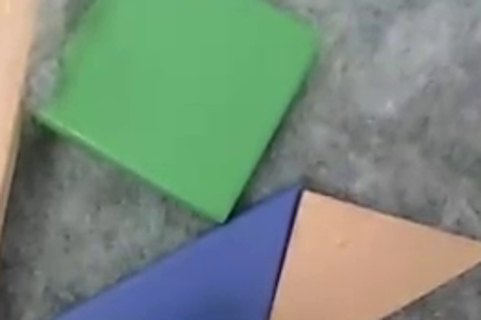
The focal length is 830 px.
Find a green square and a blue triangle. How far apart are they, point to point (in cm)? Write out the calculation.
Green square: at (184, 67), depth: about 13.7 cm
Blue triangle: at (211, 289), depth: about 13.5 cm
Difference across the image: about 3.7 cm
Depth difference = 13.7 - 13.5 = 0.2 cm
Straight-line distance = sqrt(difference across the image^2 + depth difference^2) = sqrt(3.7^2 + 0.2^2) = 3.7 cm
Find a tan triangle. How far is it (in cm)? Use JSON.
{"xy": [359, 263], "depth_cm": 13.9}
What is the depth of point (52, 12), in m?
0.135
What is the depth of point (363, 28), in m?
0.147
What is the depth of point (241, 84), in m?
0.139
